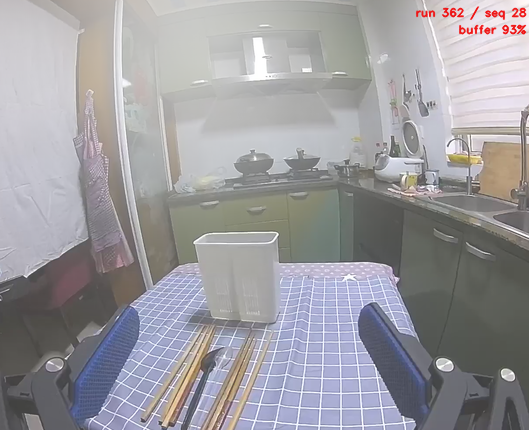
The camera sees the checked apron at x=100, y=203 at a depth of 1.25 m.
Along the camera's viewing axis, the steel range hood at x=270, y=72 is 1.99 m out.
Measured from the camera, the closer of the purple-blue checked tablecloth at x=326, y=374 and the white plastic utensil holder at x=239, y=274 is the purple-blue checked tablecloth.
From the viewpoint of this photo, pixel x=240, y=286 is 0.46 m away.
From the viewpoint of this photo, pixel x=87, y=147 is 1.22 m away.
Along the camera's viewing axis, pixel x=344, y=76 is 1.94 m out.
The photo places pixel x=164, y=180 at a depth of 1.97 m.
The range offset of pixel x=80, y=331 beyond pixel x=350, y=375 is 1.16 m.
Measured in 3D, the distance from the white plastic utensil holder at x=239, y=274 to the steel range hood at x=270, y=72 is 2.00 m.
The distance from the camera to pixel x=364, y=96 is 2.18 m.
